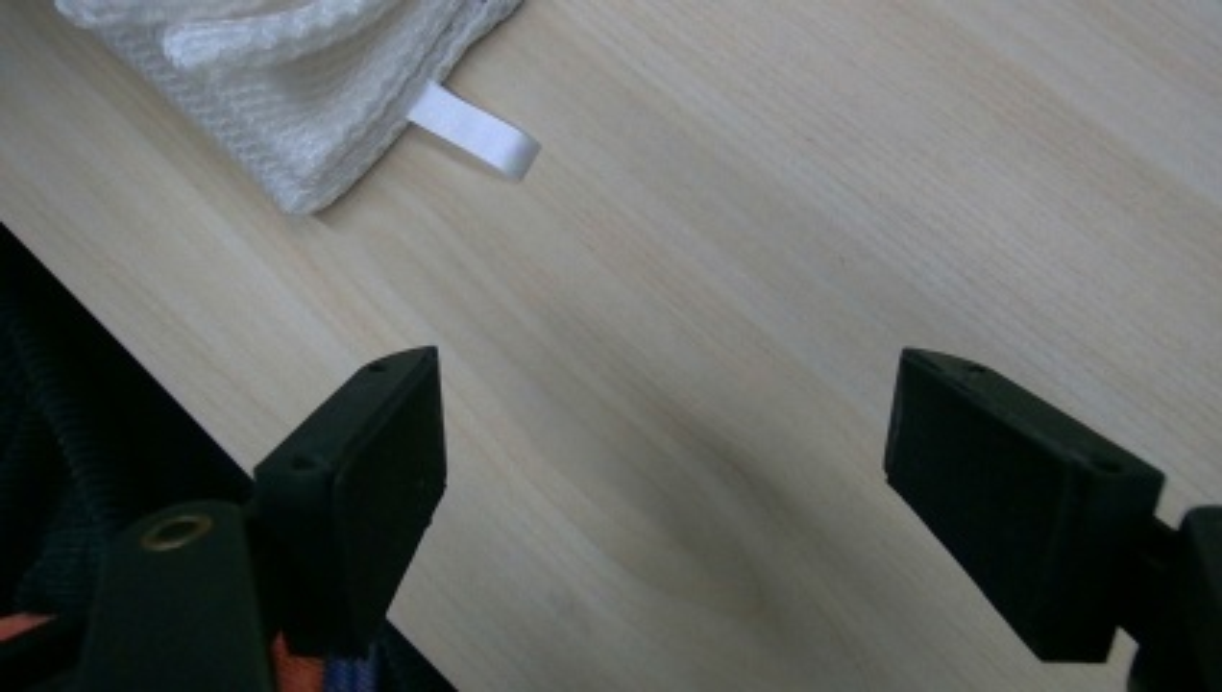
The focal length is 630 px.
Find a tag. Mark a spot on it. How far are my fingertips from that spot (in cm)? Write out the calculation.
Where the fingertips would meet: at (659, 382), depth ≈ 11.2 cm
Tag: at (476, 134), depth ≈ 15.1 cm
Ahead = object depth - fingertip depth = 15.1 - 11.2 = 3.9 cm
Right of the fingertips ≈ -4.1 cm
Down from the fingertips ≈ -5.8 cm
Straight-line distance = sqrt(ahead^2 + right^2 + down^2) = sqrt(3.9^2 + (-4.1)^2 + (-5.8)^2) = 8.1 cm
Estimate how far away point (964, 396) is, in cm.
8.2
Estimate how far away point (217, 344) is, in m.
0.159
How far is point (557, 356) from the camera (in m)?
0.146
